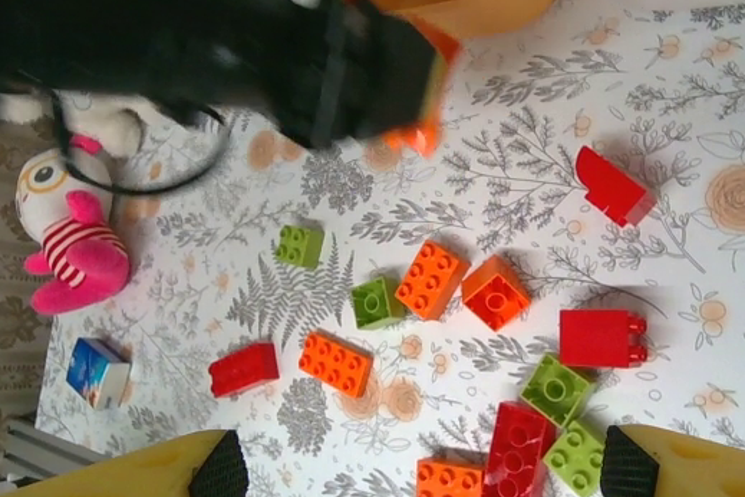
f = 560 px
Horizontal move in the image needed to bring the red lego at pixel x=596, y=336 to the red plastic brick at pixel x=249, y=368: left.
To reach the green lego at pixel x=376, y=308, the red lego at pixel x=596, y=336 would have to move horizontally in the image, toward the left.
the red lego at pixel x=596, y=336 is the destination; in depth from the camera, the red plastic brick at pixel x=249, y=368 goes closer
